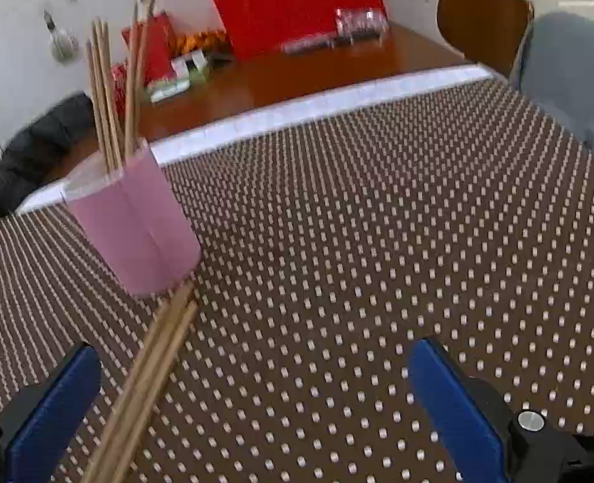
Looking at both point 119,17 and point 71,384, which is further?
point 119,17

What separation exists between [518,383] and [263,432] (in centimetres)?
14.2

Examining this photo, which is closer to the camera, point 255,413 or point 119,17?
point 255,413

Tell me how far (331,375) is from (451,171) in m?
0.213

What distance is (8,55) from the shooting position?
3.186 ft

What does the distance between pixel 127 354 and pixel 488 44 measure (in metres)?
0.882

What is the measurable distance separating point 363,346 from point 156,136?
0.543 meters

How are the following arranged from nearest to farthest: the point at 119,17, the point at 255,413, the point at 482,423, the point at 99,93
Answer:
the point at 482,423 → the point at 255,413 → the point at 99,93 → the point at 119,17

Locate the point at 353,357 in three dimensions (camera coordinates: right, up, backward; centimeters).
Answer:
(3.4, -6.8, -21.9)

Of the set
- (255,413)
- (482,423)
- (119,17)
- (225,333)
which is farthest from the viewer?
(119,17)

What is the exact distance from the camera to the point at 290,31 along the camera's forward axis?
861 millimetres

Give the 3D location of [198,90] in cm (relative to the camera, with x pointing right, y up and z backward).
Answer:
(-21.0, 33.3, -78.7)

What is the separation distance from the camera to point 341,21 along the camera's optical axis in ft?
2.675

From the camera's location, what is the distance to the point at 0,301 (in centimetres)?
36.1

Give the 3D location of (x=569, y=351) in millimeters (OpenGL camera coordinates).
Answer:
(157, -63, -174)

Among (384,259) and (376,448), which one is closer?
(376,448)

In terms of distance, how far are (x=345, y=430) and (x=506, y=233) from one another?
0.576ft

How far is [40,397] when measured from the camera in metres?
0.073

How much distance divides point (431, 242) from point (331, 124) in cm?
24.6

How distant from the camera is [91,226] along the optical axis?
0.264 metres

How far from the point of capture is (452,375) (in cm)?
9.0

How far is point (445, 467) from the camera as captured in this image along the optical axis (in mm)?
155

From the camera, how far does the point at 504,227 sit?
10.15 inches
